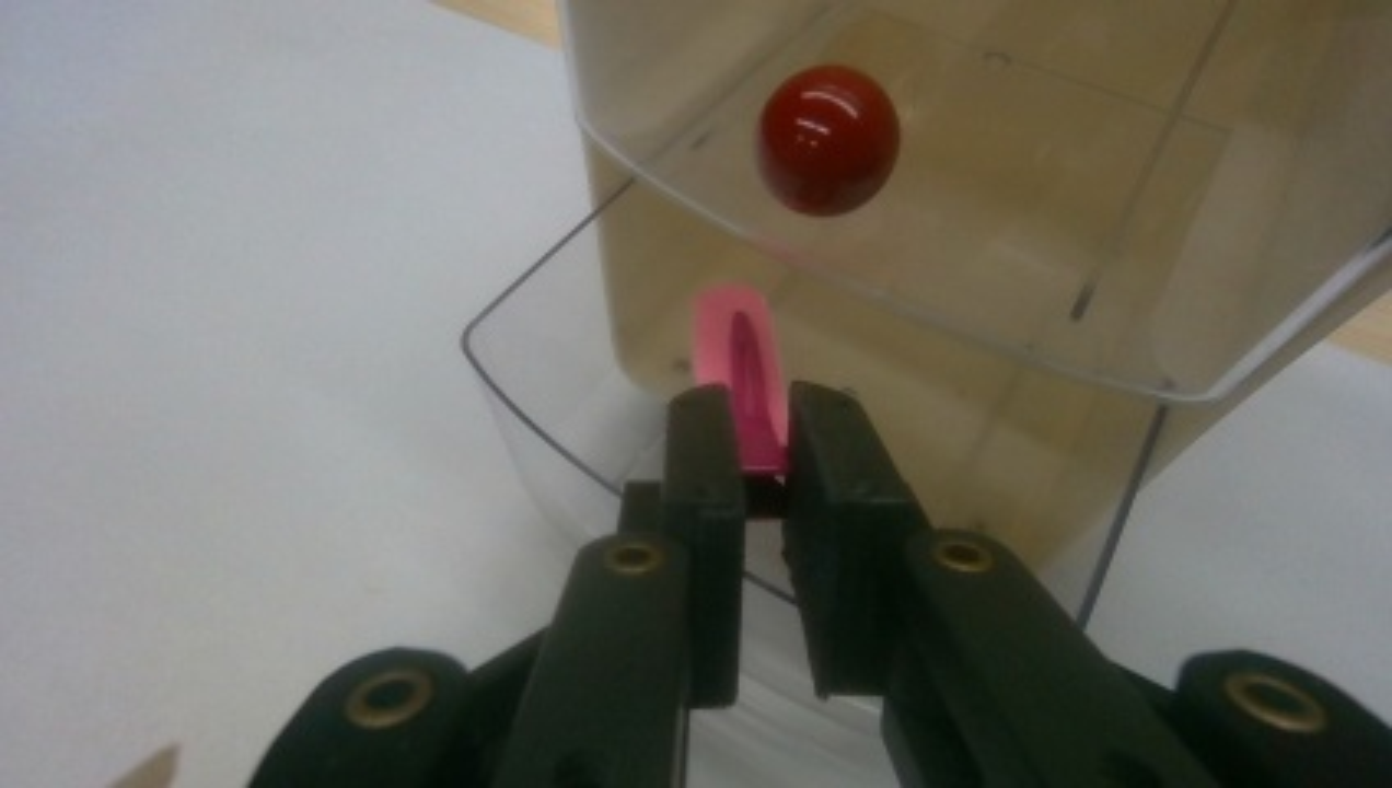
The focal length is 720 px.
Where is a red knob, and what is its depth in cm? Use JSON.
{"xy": [828, 139], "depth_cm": 8.3}
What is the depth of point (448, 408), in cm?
23.0
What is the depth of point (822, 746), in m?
0.177
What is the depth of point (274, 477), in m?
0.216
